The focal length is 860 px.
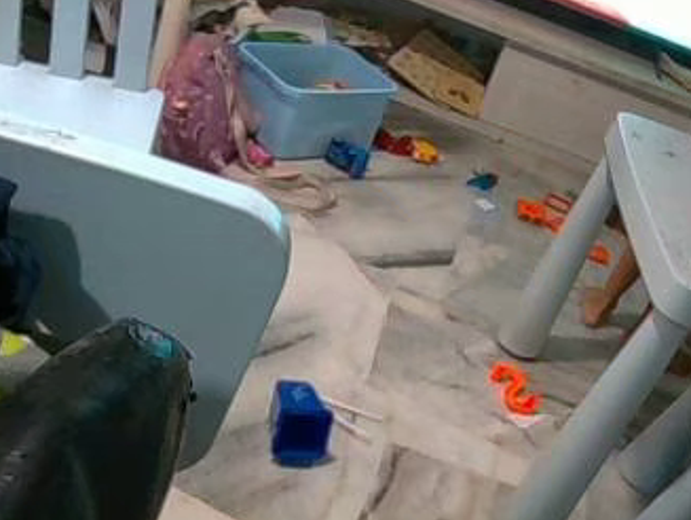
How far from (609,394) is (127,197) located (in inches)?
26.97

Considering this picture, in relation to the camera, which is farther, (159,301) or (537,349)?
(537,349)

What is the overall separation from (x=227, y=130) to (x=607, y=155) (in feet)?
2.28

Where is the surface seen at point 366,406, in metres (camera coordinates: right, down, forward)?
(0.032, 0.214, 1.216)

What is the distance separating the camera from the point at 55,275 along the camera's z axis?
414 mm

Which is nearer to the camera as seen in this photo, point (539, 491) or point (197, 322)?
point (197, 322)

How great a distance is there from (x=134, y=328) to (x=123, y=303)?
341 millimetres

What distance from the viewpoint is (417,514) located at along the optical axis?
1.08 m

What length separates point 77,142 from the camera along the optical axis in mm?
399

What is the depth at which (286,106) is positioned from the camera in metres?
1.60

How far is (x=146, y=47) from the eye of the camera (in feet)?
3.94

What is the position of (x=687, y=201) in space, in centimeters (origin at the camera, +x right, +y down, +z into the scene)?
(43.2, -7.2, 105.5)

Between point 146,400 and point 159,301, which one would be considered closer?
point 146,400

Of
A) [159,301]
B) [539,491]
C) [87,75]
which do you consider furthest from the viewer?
[87,75]

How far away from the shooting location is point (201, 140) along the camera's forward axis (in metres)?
1.52

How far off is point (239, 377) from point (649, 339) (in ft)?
1.93

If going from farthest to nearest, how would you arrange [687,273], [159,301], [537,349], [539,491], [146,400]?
[537,349] → [539,491] → [687,273] → [159,301] → [146,400]

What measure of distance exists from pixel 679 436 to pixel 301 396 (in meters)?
0.54

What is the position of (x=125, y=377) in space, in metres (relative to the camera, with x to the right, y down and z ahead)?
(-0.022, 0.012, 0.086)

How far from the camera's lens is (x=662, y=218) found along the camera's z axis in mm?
994

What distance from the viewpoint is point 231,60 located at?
5.205ft

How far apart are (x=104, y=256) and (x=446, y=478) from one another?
0.83 metres

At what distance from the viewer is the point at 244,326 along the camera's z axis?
427 millimetres
